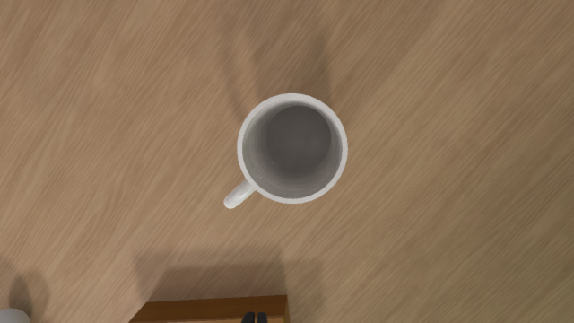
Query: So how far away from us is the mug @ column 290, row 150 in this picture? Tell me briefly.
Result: 27.7 cm or so.
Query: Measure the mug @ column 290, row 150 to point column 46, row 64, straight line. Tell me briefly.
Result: 24.6 cm
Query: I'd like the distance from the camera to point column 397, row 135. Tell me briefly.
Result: About 27.2 cm from the camera.
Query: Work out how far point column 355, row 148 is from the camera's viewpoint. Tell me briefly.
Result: 27.7 cm.
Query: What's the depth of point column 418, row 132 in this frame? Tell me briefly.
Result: About 27.0 cm.
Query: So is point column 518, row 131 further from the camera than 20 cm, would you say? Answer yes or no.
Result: Yes.
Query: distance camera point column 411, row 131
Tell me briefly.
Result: Estimated at 27.1 cm.
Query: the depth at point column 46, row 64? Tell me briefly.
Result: Around 28.8 cm.
